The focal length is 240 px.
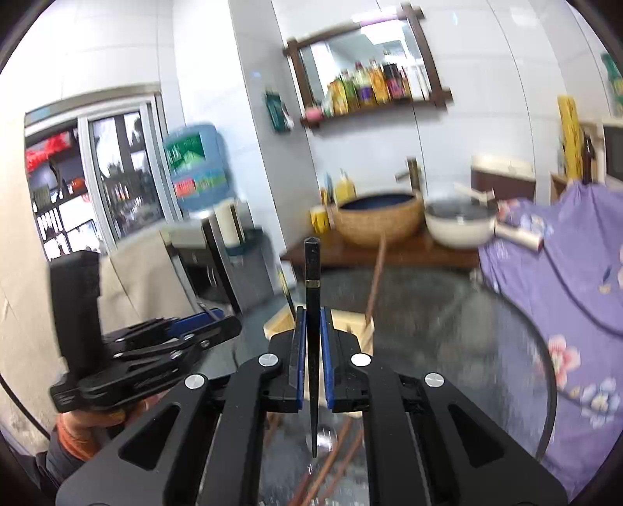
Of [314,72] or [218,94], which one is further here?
[314,72]

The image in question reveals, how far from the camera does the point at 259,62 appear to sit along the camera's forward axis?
0.870 meters

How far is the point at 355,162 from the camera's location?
1167 millimetres

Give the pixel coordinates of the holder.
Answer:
(350, 331)

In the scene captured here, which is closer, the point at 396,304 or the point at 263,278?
the point at 396,304

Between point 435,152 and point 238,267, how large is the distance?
106.3 centimetres

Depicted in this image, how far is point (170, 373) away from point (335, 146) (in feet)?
4.115

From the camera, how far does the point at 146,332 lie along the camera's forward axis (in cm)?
17.1

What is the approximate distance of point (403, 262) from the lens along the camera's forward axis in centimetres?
73.3

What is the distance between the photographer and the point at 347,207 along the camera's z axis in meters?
1.071

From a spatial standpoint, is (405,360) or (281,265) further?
(281,265)

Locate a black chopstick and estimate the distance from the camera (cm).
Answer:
(311, 295), 11.2 cm

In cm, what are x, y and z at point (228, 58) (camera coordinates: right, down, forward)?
(-37.7, -88.4, 78.1)

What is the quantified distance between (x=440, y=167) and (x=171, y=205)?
1359 millimetres

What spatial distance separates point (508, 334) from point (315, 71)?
4.547ft

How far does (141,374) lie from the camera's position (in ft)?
0.326

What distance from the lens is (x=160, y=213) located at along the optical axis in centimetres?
107.2

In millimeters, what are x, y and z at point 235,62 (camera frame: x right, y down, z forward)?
(-337, -839, 779)

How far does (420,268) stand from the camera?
67.3cm
